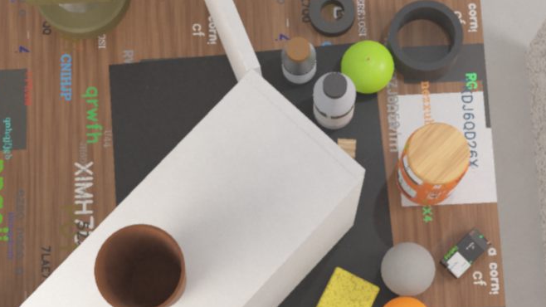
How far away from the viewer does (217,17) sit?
1228mm

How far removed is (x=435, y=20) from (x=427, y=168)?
0.268m

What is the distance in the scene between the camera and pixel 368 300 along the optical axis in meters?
1.298

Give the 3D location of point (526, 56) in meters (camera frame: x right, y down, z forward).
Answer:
(0.525, -0.200, 2.163)

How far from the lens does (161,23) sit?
1418 millimetres

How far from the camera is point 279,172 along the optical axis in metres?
1.038

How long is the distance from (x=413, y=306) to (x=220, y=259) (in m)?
0.340

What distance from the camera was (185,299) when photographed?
3.327 ft

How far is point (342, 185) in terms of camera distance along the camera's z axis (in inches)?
40.63

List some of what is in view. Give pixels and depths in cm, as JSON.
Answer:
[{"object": "bottle", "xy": [299, 61], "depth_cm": 130.6}, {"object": "cup", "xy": [140, 270], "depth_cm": 101.8}]

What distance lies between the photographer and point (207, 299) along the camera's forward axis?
3.324 ft

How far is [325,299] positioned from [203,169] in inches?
13.23

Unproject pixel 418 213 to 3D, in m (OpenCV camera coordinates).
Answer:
(0.188, 0.078, 1.348)

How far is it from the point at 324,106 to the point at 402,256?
0.207m

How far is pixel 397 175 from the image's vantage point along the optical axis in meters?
1.334
